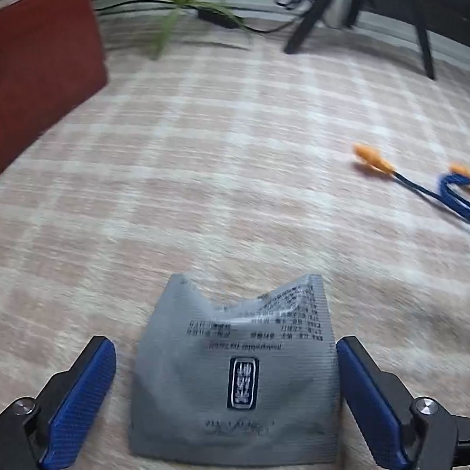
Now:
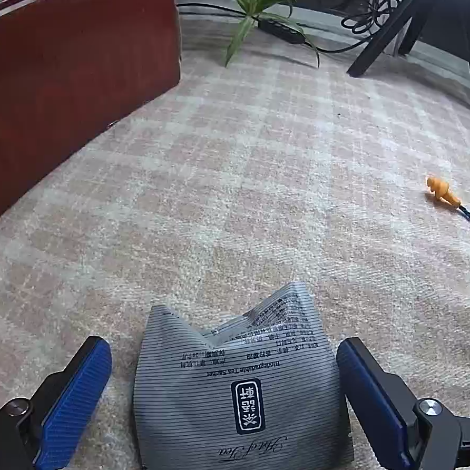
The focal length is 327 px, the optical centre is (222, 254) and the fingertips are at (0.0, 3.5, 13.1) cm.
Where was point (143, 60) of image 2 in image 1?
[70, 66]
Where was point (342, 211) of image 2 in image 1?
[253, 190]
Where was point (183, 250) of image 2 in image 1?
[93, 245]
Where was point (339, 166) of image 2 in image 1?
[256, 145]
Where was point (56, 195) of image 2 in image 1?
out of view
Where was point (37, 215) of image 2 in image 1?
out of view
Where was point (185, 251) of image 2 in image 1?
[94, 246]
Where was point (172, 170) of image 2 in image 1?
[90, 170]
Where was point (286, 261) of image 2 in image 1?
[188, 246]
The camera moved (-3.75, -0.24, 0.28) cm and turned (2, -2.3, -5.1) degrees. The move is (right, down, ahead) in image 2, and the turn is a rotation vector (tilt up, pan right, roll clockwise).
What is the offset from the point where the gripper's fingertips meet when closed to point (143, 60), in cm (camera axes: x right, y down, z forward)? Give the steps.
Same point in image 1: (70, 66)
Lens distortion: too large to triangulate
Estimated depth: about 19.0 cm
Right of the camera: about -5.4 cm
Down from the camera: about -13.2 cm
Offset = (right, down, depth) - fingertips = (-5.4, -13.2, 19.0) - (0.0, 3.5, 13.1) = (-5.4, -16.7, 5.9) cm
Between the fingers? no
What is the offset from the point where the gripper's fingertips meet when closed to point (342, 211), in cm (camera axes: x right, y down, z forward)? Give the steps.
Same point in image 1: (253, 190)
Lens distortion: too large to triangulate
Estimated depth: about 16.1 cm
Right of the camera: about 6.2 cm
Down from the camera: about -2.2 cm
Offset = (right, down, depth) - fingertips = (6.2, -2.2, 16.1) - (0.0, 3.5, 13.1) = (6.2, -5.7, 3.0) cm
Between the fingers? no
